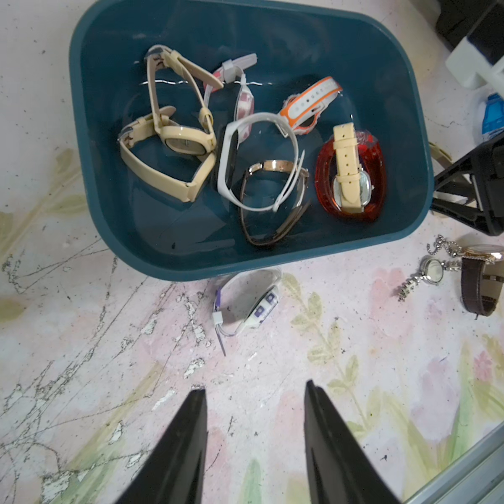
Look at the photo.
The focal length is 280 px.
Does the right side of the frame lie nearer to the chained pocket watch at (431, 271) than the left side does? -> Yes
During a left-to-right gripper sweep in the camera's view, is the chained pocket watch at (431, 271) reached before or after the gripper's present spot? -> After
